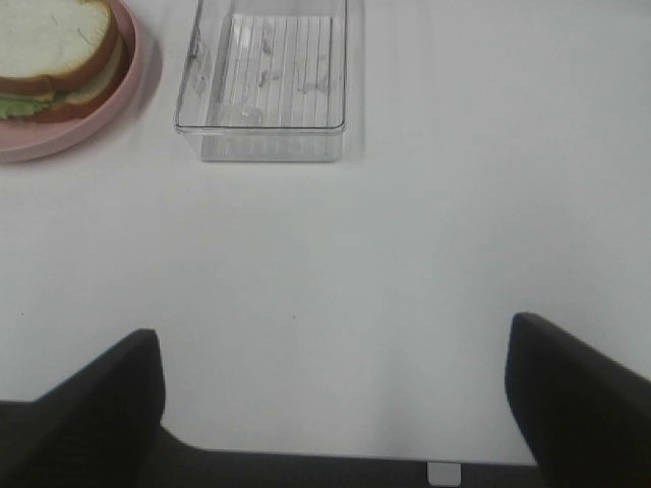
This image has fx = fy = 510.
Question: how far is the bread slice at (77, 104) in front of gripper along the direction its pointing
[1] 0.181 m
[2] 0.334 m
Answer: [2] 0.334 m

Question: The gripper must shift which way to line up with the plate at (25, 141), left or right?
[1] right
[2] left
Answer: [2] left

Question: Please give the horizontal and the vertical move that line up the jaws with the bread slice at (77, 104).
[1] right by 0.197 m, up by 0.015 m
[2] left by 0.197 m, up by 0.015 m
Answer: [2] left by 0.197 m, up by 0.015 m

Question: How far should the end effector advance along its axis to be level with the plate?
[1] 0.328 m
[2] 1.521 m
[3] 0.707 m
[4] 3.276 m
Answer: [1] 0.328 m

